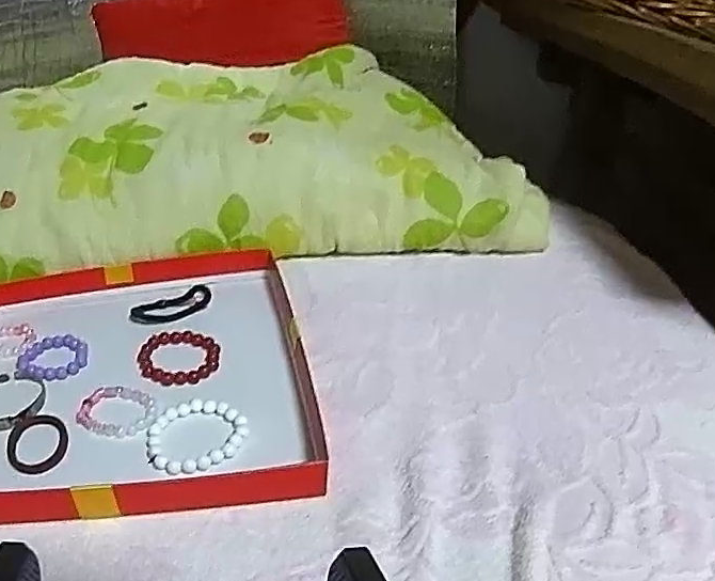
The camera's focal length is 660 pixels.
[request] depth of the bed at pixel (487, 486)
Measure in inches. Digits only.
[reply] 15.7
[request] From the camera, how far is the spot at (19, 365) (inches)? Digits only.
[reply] 18.2
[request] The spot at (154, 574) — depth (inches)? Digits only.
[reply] 12.6
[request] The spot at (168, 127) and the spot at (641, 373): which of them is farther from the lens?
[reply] spot at (168, 127)
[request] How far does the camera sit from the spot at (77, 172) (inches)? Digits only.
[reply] 23.3
